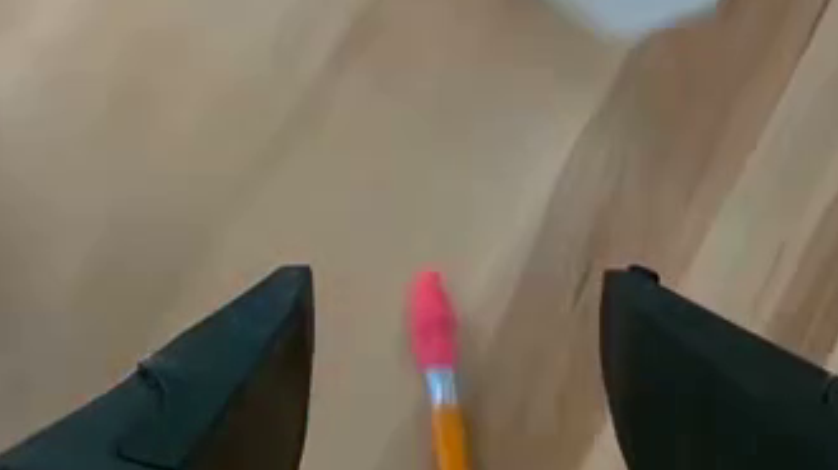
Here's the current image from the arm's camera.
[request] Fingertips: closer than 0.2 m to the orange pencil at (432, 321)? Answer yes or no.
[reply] yes
